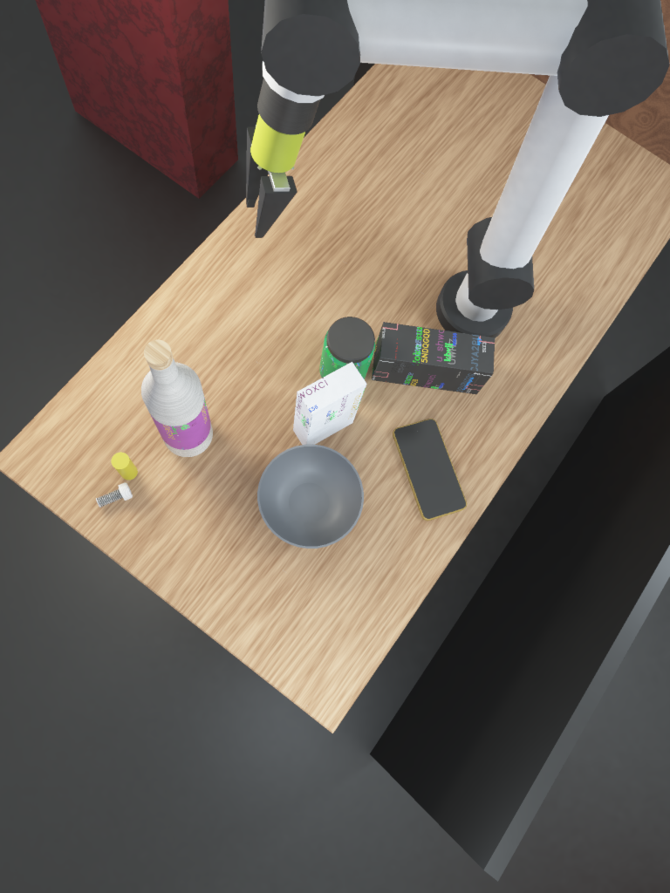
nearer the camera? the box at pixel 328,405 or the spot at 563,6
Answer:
The spot at 563,6
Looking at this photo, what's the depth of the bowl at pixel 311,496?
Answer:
1.044 metres
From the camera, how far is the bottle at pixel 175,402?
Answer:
0.853 metres
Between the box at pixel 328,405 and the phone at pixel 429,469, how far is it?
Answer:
0.237 metres
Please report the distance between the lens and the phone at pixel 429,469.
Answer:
1.069 metres
